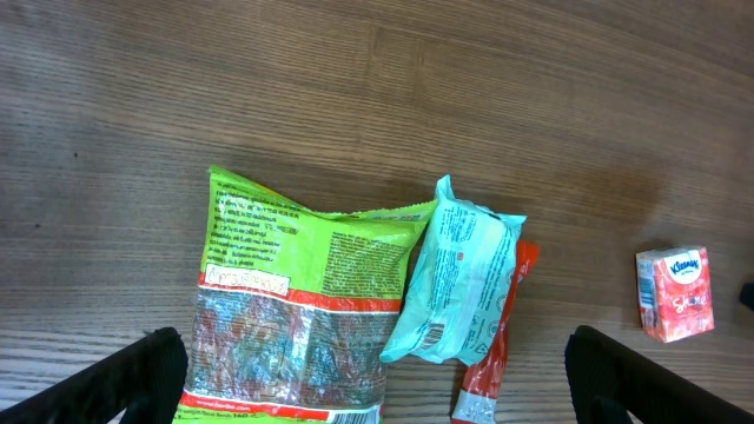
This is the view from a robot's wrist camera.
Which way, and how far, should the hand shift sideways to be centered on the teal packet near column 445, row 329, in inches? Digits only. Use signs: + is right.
+1.7

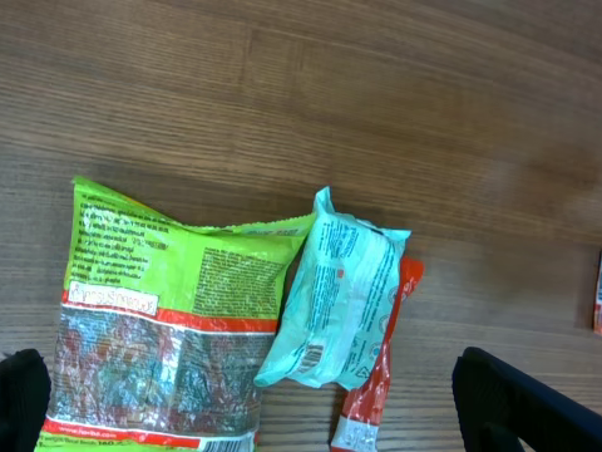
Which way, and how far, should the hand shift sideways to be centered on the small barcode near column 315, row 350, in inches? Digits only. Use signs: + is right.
+1.5

